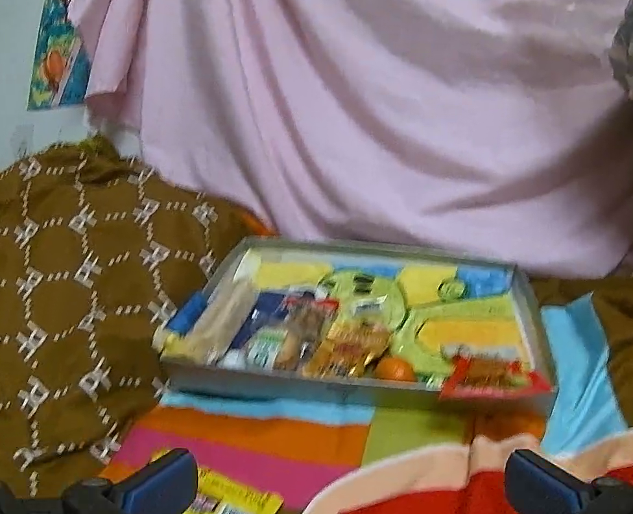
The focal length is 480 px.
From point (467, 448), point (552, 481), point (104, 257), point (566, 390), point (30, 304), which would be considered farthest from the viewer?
point (104, 257)

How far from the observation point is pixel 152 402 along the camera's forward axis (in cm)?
42.0

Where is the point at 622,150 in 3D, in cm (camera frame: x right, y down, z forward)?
(43.3, -17.3, 58.2)

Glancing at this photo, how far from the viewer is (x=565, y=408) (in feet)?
1.244

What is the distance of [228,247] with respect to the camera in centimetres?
59.0

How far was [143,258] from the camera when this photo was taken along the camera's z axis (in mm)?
494

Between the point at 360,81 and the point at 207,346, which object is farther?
the point at 360,81

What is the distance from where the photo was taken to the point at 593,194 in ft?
1.944

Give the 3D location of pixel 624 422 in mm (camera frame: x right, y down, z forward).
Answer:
(256, 129, 322)

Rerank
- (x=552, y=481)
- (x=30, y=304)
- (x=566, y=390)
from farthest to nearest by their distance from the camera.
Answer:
(x=30, y=304) → (x=566, y=390) → (x=552, y=481)

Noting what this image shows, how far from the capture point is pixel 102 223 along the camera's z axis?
0.523 meters

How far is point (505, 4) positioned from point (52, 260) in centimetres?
68.1

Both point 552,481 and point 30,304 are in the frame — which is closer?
point 552,481

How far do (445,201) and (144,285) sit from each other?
0.389 metres

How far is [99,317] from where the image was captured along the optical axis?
0.435 meters

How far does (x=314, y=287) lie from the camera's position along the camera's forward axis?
1.902 ft

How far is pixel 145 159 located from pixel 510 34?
55.7 centimetres

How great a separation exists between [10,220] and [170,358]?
284mm

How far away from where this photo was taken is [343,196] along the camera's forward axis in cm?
64.0

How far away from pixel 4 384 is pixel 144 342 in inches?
5.88

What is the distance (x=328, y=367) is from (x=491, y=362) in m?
0.150

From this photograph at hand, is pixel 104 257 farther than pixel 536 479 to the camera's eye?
Yes

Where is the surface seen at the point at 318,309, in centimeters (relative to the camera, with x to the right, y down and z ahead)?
(0.2, 5.4, 49.9)
